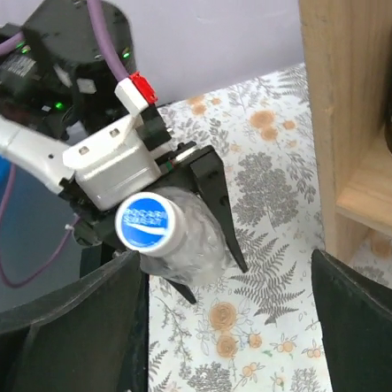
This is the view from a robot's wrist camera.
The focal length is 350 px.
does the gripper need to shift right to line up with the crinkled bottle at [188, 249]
No.

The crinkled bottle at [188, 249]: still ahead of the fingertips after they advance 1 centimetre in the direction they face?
Yes.

